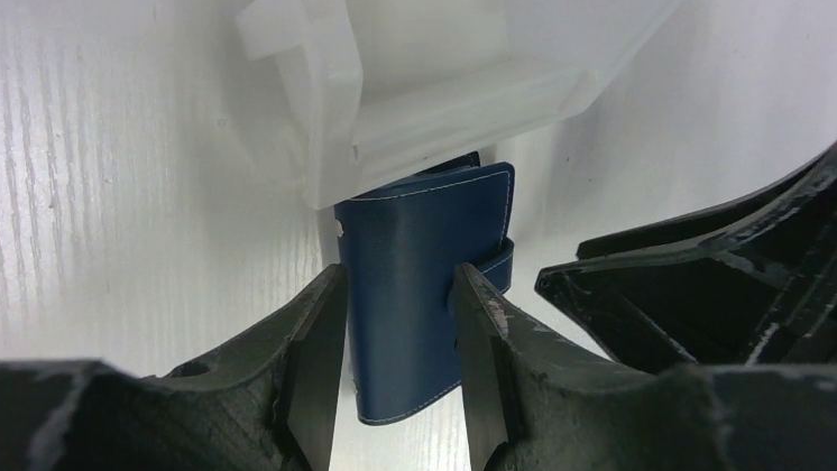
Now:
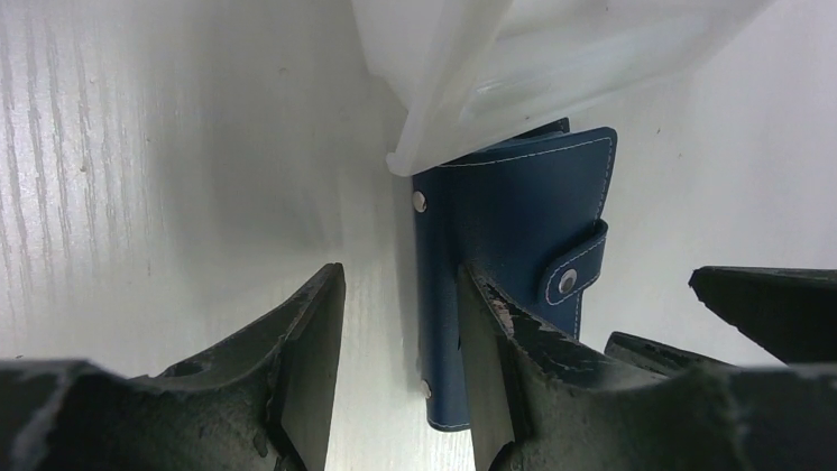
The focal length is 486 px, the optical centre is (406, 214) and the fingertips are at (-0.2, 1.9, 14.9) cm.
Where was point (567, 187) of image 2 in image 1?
[471, 214]
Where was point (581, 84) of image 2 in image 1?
[467, 131]
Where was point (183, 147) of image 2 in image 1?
[137, 186]
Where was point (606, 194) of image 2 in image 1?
[509, 218]
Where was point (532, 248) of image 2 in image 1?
[443, 265]
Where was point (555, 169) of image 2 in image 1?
[458, 200]
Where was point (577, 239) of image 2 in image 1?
[485, 256]
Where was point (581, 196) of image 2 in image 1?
[486, 221]
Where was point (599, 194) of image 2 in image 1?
[503, 219]
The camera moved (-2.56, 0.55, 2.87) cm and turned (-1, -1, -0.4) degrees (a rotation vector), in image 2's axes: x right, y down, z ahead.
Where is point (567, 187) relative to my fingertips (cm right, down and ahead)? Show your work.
Match in image 1: (471, 214)
Lens distortion: small
Corrected for the turn = (471, 214) rotated by (1, 1, 0.4) degrees = (480, 206)
Shift in x = 480 − 567 = -87 px
Pixels from centre = 480 − 406 = 74 px
Depth = (focal length × move right − pixels from centre × move ahead) / shift = (486 × (-2.56) − 74 × 2.87) / (-87) = (-1244.16 − 212.38) / (-87) = -1456.54 / (-87) = 16.7 cm
Right of the camera = (x − centre x) × depth / focal length = (567 − 406) × 16.7 / 486 = 5.5 cm
Down from the camera = (y − centre y) × depth / focal length = (187 − 214) × 16.7 / 486 = -0.9 cm
Offset = (right, down, depth) − fingertips = (5.5, -0.9, 16.7) − (-0.2, 1.9, 14.9) = (5.7, -2.8, 1.8) cm
Would the fingertips close on that exact spot? no
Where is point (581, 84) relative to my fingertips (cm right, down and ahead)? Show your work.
Match in image 1: (467, 131)
Lens distortion: small
Corrected for the turn = (467, 131) rotated by (1, 1, 0.4) degrees = (476, 122)
Shift in x = 476 − 581 = -105 px
Pixels from centre = 476 − 406 = 70 px
Depth = (focal length × move right − pixels from centre × move ahead) / shift = (486 × (-2.56) − 70 × 2.87) / (-105) = (-1244.16 − 200.9) / (-105) = -1445.06 / (-105) = 13.8 cm
Right of the camera = (x − centre x) × depth / focal length = (581 − 406) × 13.8 / 486 = 5.0 cm
Down from the camera = (y − centre y) × depth / focal length = (84 − 214) × 13.8 / 486 = -3.7 cm
Offset = (right, down, depth) − fingertips = (5.0, -3.7, 13.8) − (-0.2, 1.9, 14.9) = (5.2, -5.6, -1.1) cm
Would the fingertips close on that exact spot? no
